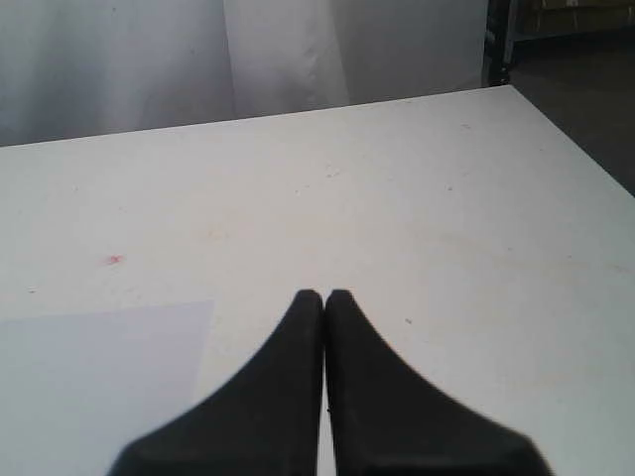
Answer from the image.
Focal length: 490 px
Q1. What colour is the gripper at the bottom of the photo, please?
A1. Black.

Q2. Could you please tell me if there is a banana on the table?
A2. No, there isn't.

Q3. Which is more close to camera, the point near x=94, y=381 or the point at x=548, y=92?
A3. The point near x=94, y=381

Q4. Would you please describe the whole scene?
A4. A mostly bare, pale tabletop with a few small marks fills most of the view, with a lighter bluish-grey rectangular patch at the lower left. A dark, pointed gripper reaches in from the bottom edge, and a grey panel stands behind the table.

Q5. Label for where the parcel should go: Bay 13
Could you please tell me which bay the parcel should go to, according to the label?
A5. The parcel should go to Bay 13.

